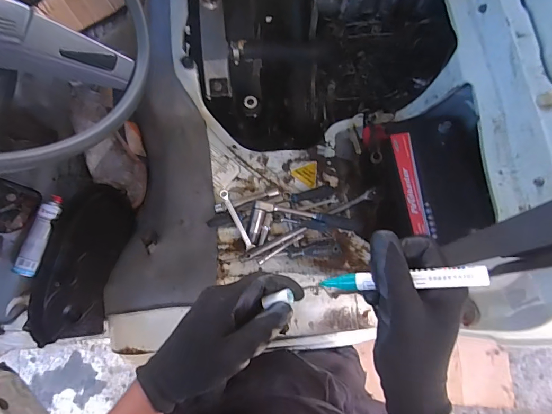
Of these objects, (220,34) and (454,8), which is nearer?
(454,8)

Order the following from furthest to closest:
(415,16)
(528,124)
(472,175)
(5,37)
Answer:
(415,16)
(472,175)
(528,124)
(5,37)

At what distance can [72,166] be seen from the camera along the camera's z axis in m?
1.07

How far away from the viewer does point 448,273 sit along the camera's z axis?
0.929ft

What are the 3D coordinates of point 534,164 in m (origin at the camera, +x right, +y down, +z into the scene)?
(0.448, -0.073, 0.616)

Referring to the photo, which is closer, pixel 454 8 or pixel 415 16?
pixel 454 8

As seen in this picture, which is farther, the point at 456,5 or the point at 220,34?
the point at 220,34

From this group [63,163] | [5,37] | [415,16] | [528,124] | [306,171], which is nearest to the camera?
[5,37]

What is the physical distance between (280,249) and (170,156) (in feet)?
1.10

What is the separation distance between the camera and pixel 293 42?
91.9cm

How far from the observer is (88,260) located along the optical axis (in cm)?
98.3

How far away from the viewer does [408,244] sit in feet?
1.01

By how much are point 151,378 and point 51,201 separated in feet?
2.85

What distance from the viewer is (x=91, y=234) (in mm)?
986

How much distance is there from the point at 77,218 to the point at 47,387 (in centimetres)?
76.1

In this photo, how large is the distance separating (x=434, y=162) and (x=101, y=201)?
0.87 m

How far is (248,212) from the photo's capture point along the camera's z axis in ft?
2.64

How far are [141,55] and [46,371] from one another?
1.35 metres

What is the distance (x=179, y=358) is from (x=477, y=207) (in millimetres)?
636

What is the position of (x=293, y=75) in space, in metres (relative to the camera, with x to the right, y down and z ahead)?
(0.046, -0.351, 0.950)

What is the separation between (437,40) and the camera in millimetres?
870

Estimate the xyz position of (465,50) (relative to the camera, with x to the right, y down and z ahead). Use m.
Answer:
(0.383, -0.315, 0.715)

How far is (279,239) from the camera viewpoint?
0.77 metres
